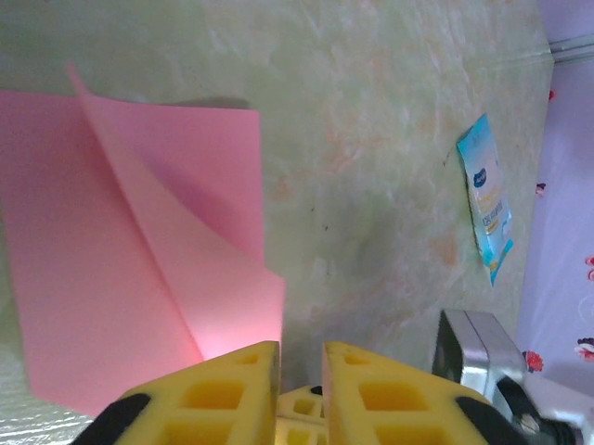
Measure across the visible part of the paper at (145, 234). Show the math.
Actual span ≈ 10.0 cm
Opposite edges: (9, 256), (262, 217)
Apparent span = √((262 - 9)² + (256 - 217)²) = 256 px
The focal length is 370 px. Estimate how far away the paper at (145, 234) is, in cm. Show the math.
Distance from the camera = focal length · actual span / apparent span = 370 · 10.0 / 256 = 14.5 cm
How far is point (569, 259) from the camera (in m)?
0.589
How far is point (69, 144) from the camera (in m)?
0.119
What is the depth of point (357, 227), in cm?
24.1
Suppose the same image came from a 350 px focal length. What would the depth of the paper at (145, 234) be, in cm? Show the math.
Distance from the camera = focal length · actual span / apparent span = 350 · 10.0 / 256 = 13.7 cm
